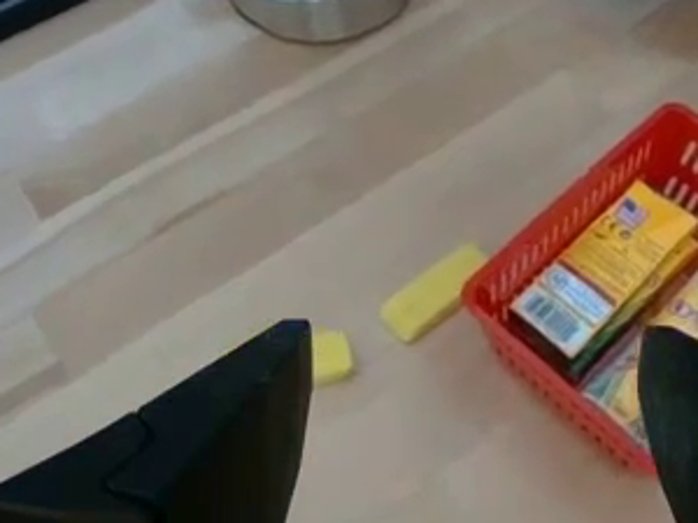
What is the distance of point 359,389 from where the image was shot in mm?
358

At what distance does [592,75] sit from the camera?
0.447m

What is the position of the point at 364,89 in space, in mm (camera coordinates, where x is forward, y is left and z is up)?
(451, -10, 104)

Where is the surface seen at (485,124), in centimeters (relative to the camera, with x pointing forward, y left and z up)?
(43.3, -8.0, 8.0)

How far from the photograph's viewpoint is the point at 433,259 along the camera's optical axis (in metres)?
0.391

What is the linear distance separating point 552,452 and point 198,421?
11.46 inches

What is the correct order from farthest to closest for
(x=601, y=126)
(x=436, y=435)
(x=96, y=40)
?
(x=96, y=40), (x=601, y=126), (x=436, y=435)

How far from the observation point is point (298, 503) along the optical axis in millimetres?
334

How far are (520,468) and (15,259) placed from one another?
10.91 inches

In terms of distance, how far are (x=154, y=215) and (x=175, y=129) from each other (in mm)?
60

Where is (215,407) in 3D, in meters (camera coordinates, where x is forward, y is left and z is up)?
(0.078, 0.013, -0.015)

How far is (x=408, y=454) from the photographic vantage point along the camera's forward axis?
0.341 m

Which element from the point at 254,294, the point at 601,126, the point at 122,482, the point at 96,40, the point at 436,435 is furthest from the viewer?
the point at 96,40

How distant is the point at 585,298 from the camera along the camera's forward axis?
342 mm

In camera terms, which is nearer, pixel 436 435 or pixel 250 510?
pixel 250 510

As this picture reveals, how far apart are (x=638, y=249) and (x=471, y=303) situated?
96 millimetres

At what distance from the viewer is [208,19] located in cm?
49.0

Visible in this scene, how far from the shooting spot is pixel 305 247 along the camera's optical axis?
39.9 cm

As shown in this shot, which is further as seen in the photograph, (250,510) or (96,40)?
(96,40)

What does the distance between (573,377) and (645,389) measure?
0.822 ft

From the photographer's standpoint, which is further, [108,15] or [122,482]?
[108,15]

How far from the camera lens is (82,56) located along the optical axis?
18.86 inches

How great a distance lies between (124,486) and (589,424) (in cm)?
27.5
